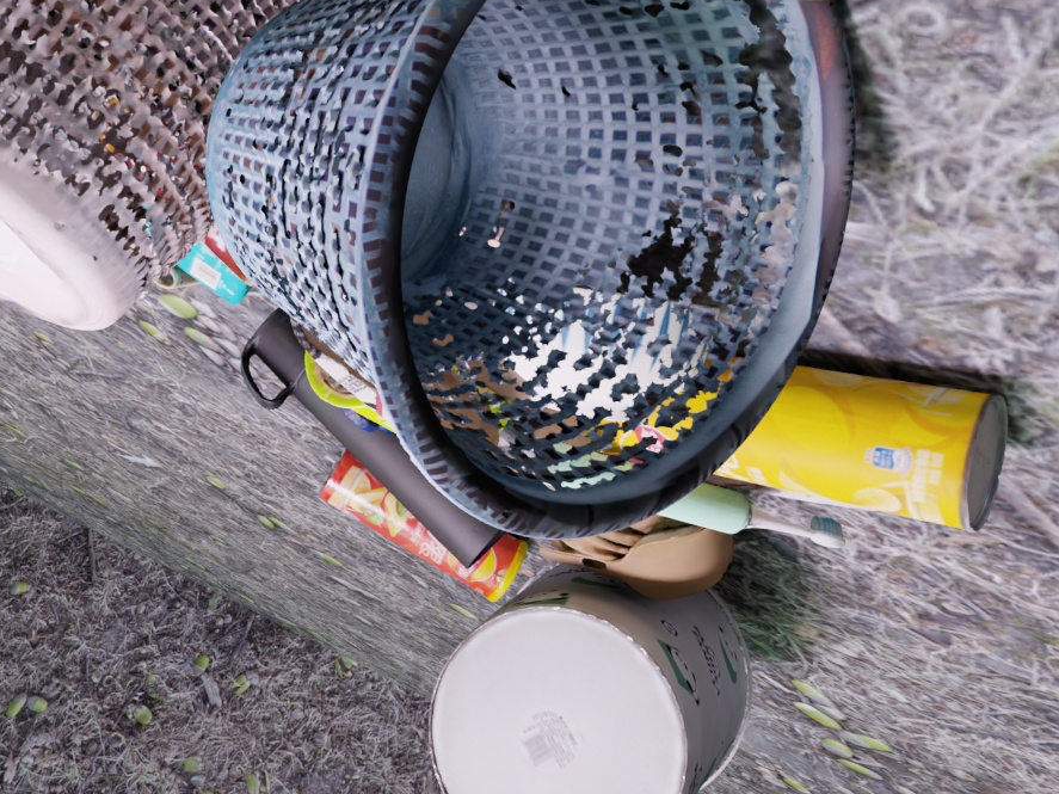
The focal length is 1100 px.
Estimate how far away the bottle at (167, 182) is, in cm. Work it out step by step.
Edges: (163, 61), (153, 278)
True span parallel to the image plane: about 13.4 cm
Span in pixels = sqrt((163 - 153)^2 + (278 - 61)^2) = 217 px
Depth = focal length * true span / span in pixels = 1100 * 13.4 / 217 = 67.9 cm
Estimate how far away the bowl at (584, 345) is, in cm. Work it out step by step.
Edges: (532, 399), (689, 311)
True span parallel to the image plane: about 9.5 cm
Span in pixels = sqrt((689 - 532)^2 + (399 - 311)^2) = 180 px
Depth = focal length * true span / span in pixels = 1100 * 9.5 / 180 = 58.1 cm
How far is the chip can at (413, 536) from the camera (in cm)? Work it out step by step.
Edges: (334, 469), (516, 576)
True span parallel to the image plane: about 21.8 cm
Span in pixels = sqrt((516 - 334)^2 + (576 - 469)^2) = 211 px
Depth = focal length * true span / span in pixels = 1100 * 21.8 / 211 = 113.6 cm
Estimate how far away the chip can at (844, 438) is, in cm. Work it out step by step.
Edges: (726, 459), (991, 507)
True span parallel to the image plane: about 14.7 cm
Span in pixels = sqrt((991 - 726)^2 + (507 - 459)^2) = 269 px
Depth = focal length * true span / span in pixels = 1100 * 14.7 / 269 = 60.1 cm
